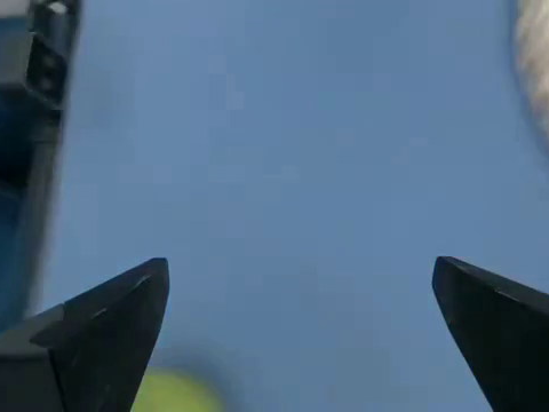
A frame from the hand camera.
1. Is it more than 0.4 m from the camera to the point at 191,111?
No.
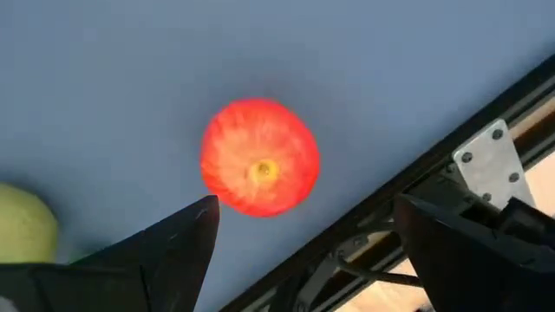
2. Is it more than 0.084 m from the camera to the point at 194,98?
Yes.
